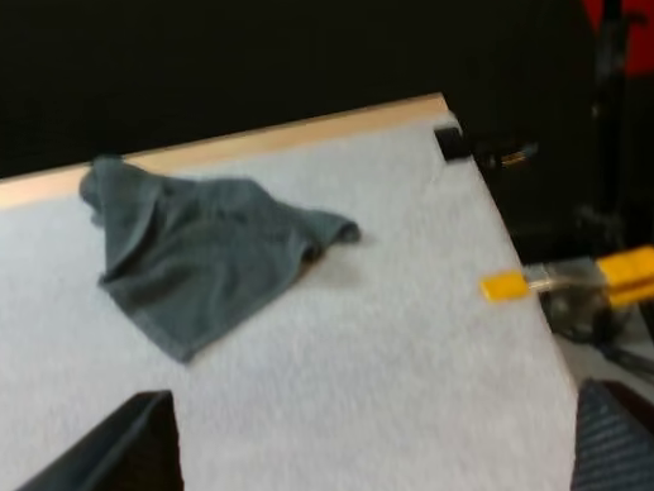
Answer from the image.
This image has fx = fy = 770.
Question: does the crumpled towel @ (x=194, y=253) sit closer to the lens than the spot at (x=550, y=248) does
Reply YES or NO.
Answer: YES

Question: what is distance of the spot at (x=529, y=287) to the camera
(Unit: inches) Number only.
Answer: 24.2

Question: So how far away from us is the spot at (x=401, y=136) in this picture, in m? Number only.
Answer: 0.824

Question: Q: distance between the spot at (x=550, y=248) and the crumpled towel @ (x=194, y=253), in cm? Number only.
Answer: 112.5

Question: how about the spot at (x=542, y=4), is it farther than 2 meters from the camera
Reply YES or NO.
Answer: NO

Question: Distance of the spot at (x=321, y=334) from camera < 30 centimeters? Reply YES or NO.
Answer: NO

